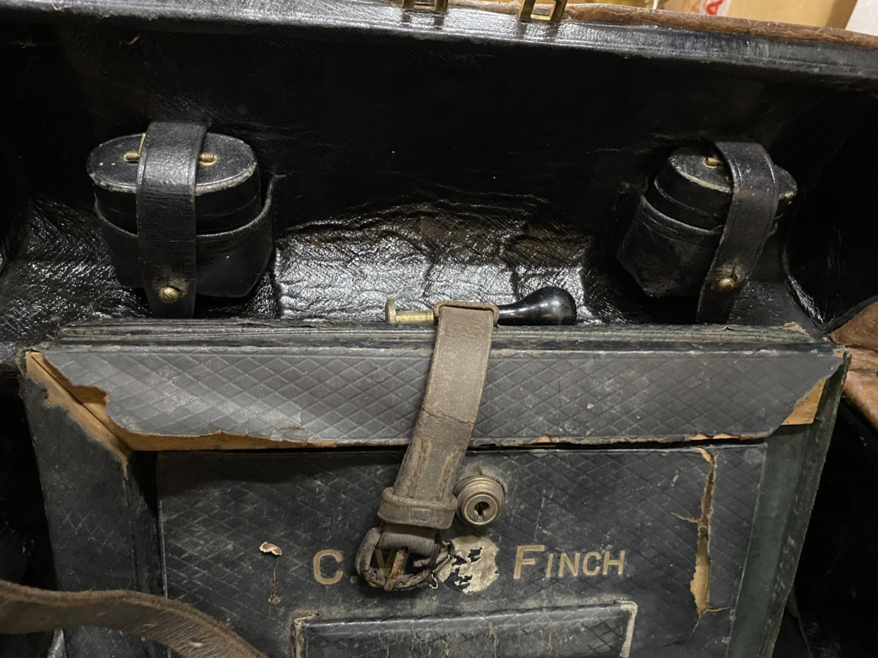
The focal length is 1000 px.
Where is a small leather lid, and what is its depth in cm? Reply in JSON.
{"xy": [212, 183], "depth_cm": 33.2}
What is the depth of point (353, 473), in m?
0.330
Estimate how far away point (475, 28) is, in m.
0.326
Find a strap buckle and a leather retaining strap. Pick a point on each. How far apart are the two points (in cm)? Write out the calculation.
Strap buckle: pixel (398, 562), depth ≈ 32.4 cm
Leather retaining strap: pixel (434, 447), depth ≈ 31.5 cm
Gap across the image ≈ 4.0 cm
Depth gap = 32.4 - 31.5 = 0.9 cm
Straight-line distance = √(gap across the image² + depth gap²) = √(4.0² + 0.9²) = 4.1 cm
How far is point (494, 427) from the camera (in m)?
0.325
